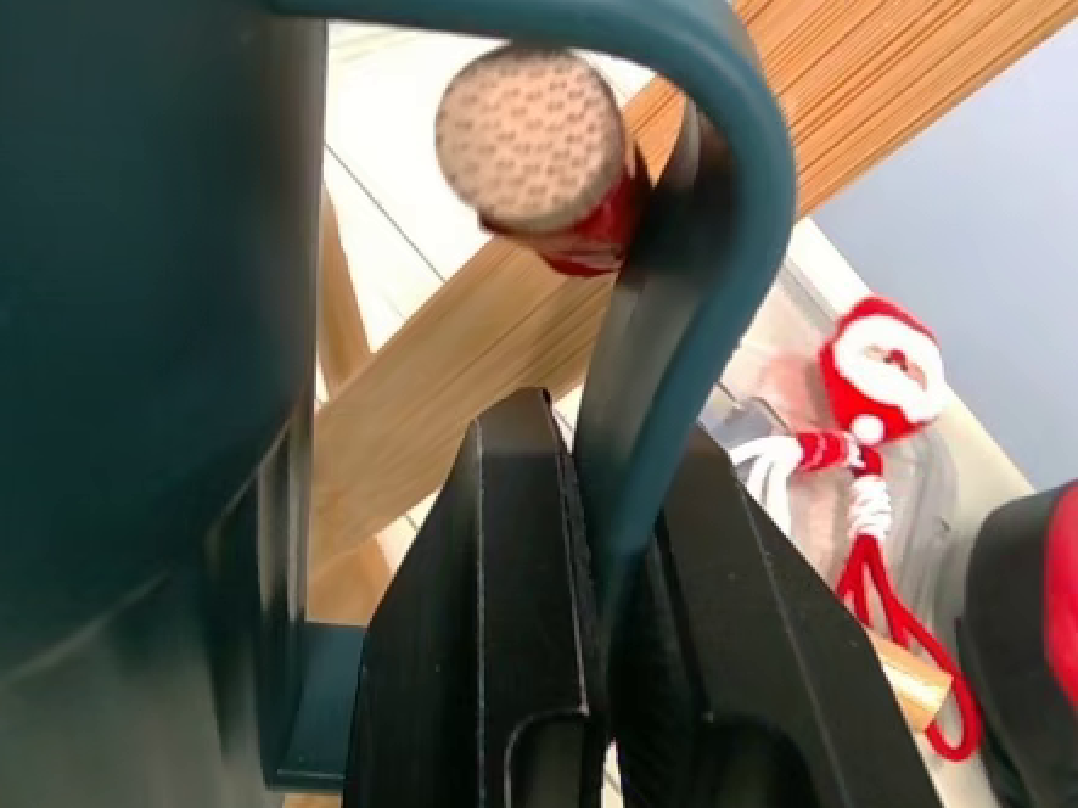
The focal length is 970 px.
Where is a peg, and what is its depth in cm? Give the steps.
Location: (531, 142)
Endpoints: (501, 234), (595, 69)
Span in the image = sqrt((595 - 501)^2 + (234 - 69)^2) = 190 px
Actual span: about 1.2 cm
Distance from the camera = focal length * actual span / span in the image = 970 * 1.2 / 190 = 6.1 cm
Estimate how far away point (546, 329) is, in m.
0.110
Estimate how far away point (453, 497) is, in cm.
7.6
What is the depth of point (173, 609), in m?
0.075
